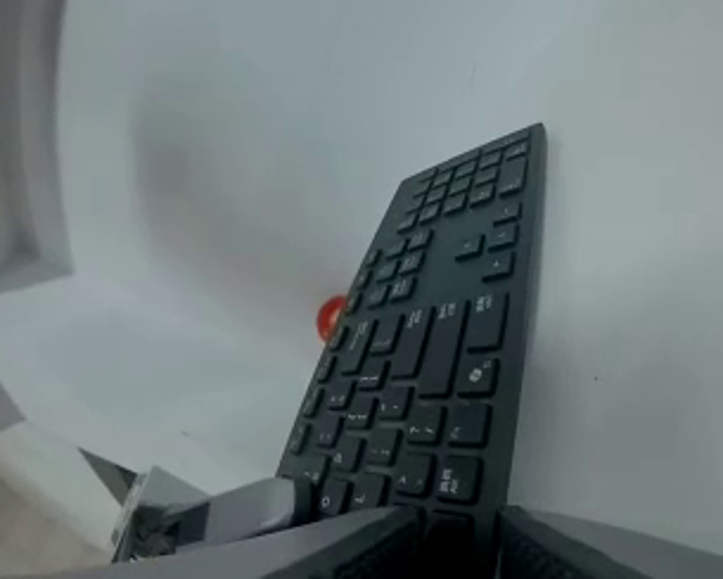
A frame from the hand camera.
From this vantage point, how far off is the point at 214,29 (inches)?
15.0in.
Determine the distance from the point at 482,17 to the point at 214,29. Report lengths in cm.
30.0cm.
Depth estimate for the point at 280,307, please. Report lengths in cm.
63.1cm.
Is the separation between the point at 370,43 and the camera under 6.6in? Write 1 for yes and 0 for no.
0
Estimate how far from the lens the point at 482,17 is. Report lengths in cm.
31.7cm.
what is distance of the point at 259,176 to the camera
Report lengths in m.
0.486m.
